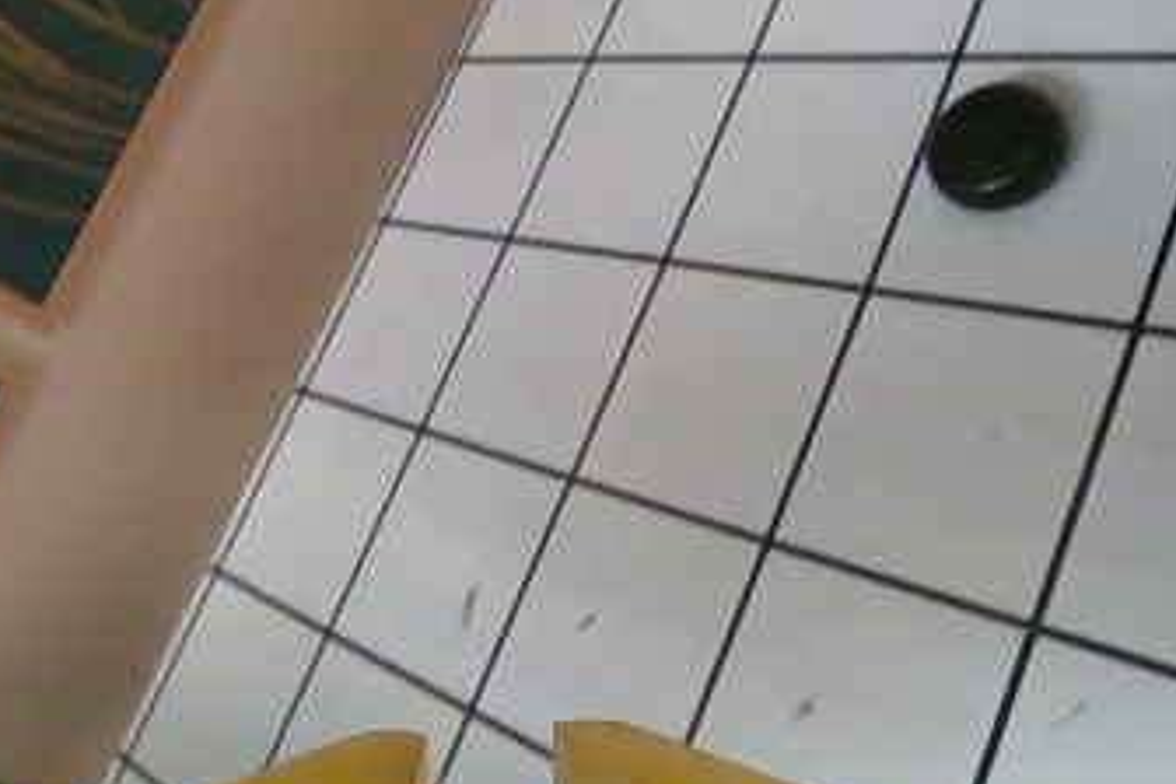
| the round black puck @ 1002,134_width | 4.6cm |
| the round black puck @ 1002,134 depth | 48.0cm |
